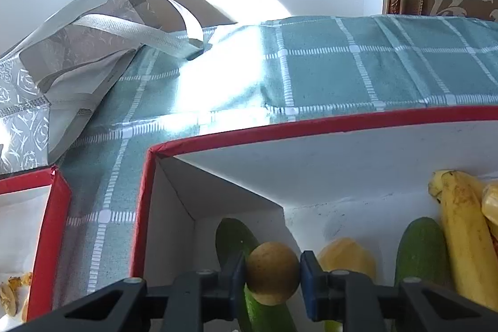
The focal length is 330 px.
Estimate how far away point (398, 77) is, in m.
0.352
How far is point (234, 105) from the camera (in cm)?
34.2
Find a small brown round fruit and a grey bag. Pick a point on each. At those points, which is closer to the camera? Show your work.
Small brown round fruit: pixel (271, 264), depth ~ 14.0 cm
Grey bag: pixel (30, 101), depth ~ 26.6 cm
Compare the depths: 14.0 < 26.6
Closer: small brown round fruit
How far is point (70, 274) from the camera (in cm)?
24.6
